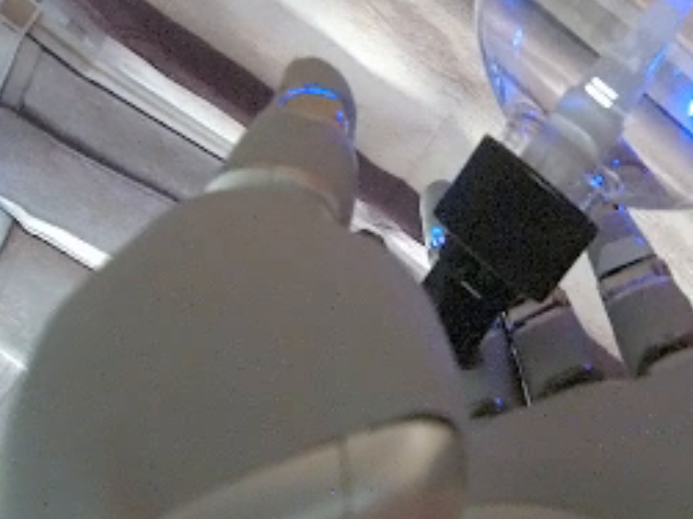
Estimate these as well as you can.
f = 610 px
camera to the spot at pixel (56, 238) distance pls
Somewhere near 57.9 centimetres.

What's the depth of the spot at pixel (385, 9) in this frame?
It's about 44.1 centimetres away.

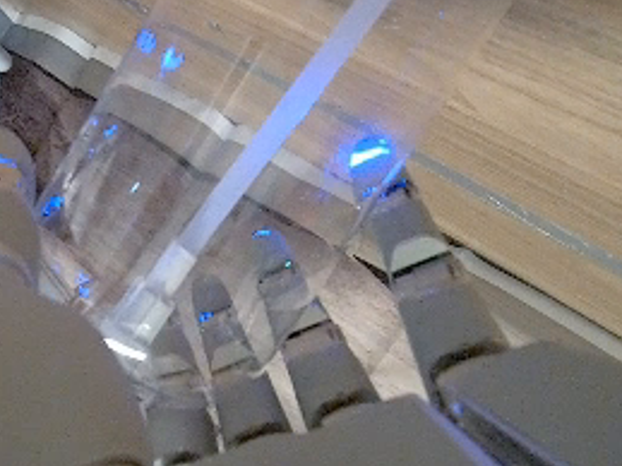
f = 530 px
camera to the spot at pixel (531, 111) distance pls
Somewhere near 24.1 centimetres.

What's the depth of the spot at pixel (608, 176) in this frame?
It's about 25.1 centimetres away.

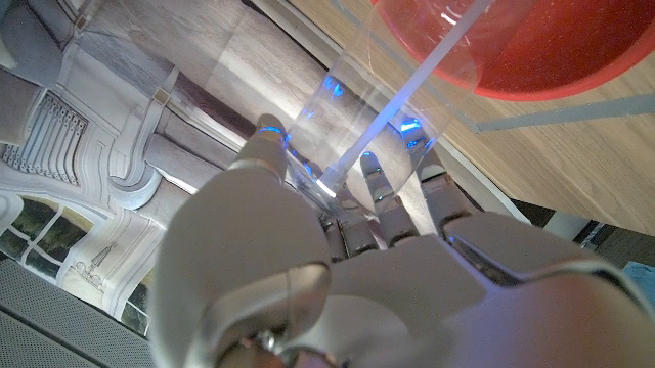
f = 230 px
camera to the spot at pixel (81, 196) distance pls
Somewhere near 55.6 centimetres.

What's the depth of the spot at pixel (93, 278) in this frame?
It's about 59.2 centimetres away.

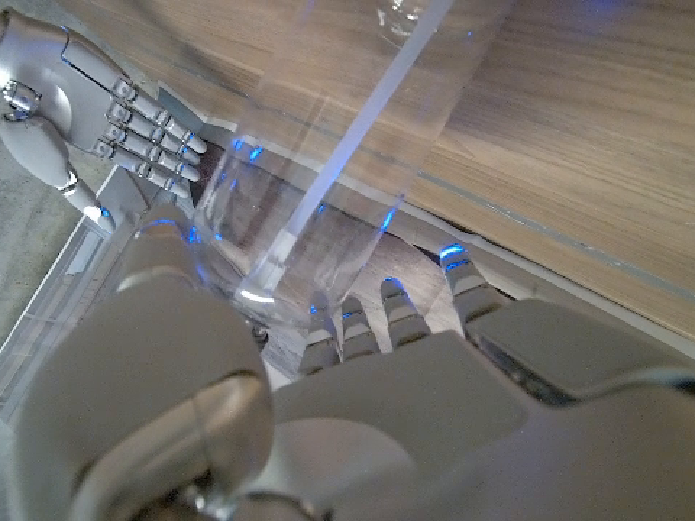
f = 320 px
camera to the spot at pixel (607, 149) distance pls
Somewhere near 18.4 centimetres.

What's the depth of the spot at pixel (537, 269) in this frame?
It's about 41.0 centimetres away.

